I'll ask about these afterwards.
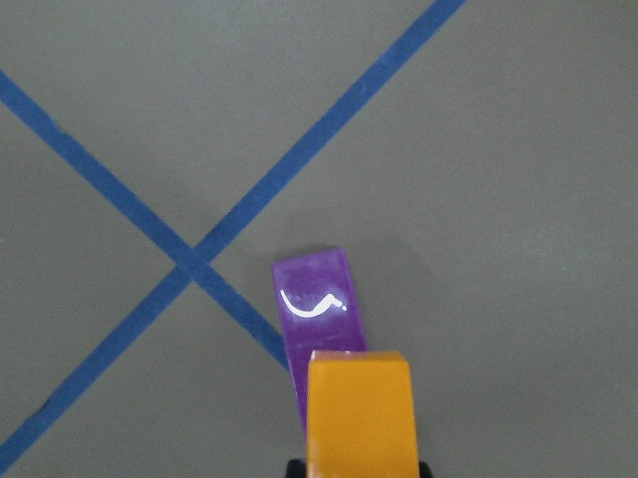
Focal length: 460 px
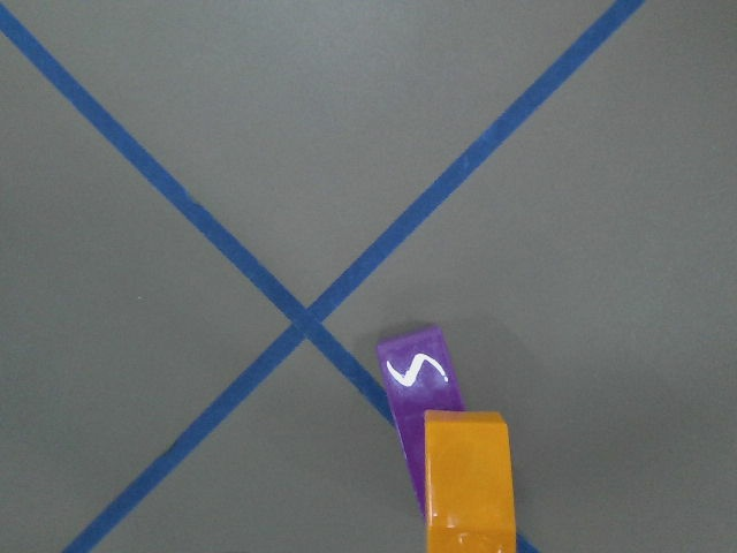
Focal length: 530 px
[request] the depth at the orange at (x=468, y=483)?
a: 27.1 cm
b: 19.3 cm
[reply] b
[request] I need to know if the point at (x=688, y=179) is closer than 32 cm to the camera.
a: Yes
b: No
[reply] a
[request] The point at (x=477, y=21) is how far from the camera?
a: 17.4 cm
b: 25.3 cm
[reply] b
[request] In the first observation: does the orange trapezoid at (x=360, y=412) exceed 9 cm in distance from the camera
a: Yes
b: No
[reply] a
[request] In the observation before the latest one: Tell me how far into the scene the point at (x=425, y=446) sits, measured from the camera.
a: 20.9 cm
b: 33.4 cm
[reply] a
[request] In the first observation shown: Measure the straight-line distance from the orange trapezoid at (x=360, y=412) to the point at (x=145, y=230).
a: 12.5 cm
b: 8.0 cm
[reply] a
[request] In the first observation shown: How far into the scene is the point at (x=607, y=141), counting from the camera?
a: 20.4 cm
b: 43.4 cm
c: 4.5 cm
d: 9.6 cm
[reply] a
